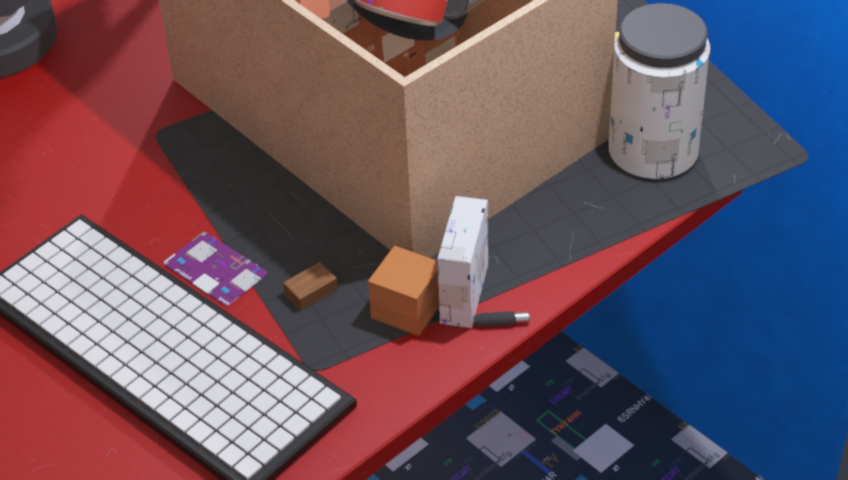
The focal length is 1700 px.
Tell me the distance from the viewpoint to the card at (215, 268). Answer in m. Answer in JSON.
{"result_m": 1.58}
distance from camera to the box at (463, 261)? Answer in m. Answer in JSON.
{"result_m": 1.46}
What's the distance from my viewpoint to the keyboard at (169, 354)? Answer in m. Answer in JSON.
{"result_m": 1.49}
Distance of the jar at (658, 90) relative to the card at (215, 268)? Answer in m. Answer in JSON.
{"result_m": 0.44}
